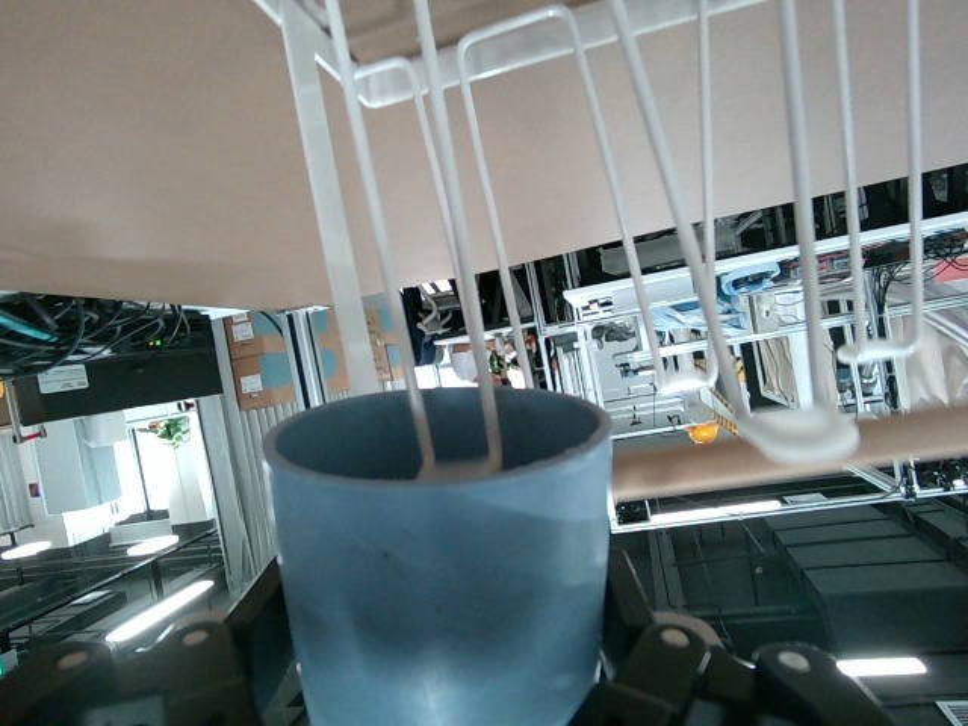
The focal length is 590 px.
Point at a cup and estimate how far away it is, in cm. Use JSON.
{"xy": [445, 593], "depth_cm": 9.0}
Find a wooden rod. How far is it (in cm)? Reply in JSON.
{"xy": [923, 434], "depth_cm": 15.5}
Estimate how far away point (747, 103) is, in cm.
37.4
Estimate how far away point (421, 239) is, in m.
0.603
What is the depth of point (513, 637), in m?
0.095
